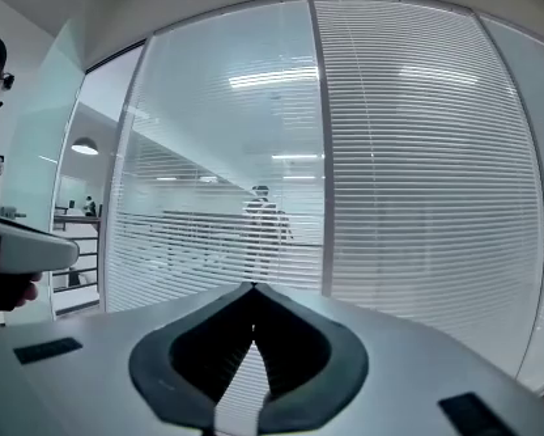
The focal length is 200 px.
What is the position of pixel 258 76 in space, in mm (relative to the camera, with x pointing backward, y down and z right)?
(-714, -605, -49)

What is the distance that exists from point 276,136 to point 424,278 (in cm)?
74.7

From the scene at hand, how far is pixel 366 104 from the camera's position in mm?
645

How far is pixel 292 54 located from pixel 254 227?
0.765 metres

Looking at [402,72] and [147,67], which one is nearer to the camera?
[402,72]

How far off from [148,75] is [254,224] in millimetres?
1051

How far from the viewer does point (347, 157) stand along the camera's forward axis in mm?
662

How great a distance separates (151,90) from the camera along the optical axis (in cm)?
80.4

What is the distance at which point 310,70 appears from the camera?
0.678m

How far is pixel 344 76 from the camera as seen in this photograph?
655mm

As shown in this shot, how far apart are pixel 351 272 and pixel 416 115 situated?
2.075 feet

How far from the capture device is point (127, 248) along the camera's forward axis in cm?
81.1

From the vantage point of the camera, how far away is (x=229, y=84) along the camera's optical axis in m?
0.735

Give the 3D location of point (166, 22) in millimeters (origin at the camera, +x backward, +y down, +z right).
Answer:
(-800, -1267, -678)

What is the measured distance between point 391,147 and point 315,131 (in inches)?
11.22

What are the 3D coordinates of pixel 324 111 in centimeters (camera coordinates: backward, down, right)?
(-66.4, -38.9, 20.7)

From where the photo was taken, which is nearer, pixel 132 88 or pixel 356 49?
pixel 356 49

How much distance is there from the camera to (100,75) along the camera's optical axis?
97.7cm

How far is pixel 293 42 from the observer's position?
0.688 meters

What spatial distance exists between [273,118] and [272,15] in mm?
653
